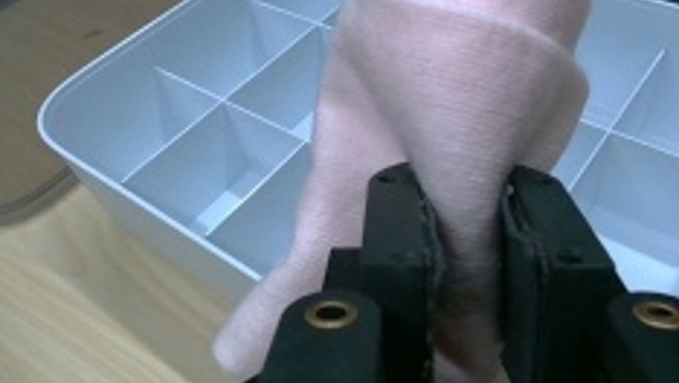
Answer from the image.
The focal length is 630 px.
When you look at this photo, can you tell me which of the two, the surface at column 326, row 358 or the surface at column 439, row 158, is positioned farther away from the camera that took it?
Of the two, the surface at column 326, row 358 and the surface at column 439, row 158, the farther is the surface at column 439, row 158.

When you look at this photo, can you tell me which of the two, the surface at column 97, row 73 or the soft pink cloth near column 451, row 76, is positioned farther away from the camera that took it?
Of the two, the surface at column 97, row 73 and the soft pink cloth near column 451, row 76, the farther is the surface at column 97, row 73.

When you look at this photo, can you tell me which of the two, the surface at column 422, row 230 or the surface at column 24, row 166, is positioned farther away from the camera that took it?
Of the two, the surface at column 422, row 230 and the surface at column 24, row 166, the farther is the surface at column 24, row 166.

